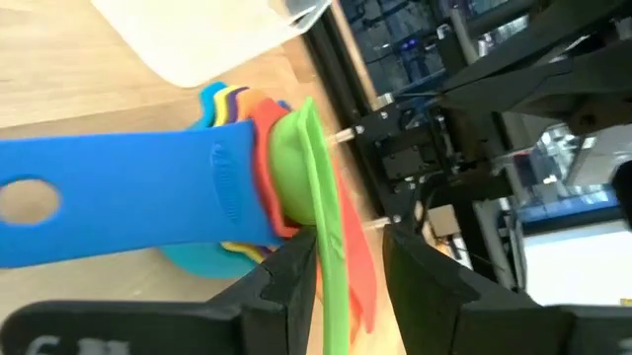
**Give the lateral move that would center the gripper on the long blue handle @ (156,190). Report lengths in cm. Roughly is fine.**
6 cm to the left

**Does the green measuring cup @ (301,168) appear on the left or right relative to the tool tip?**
left

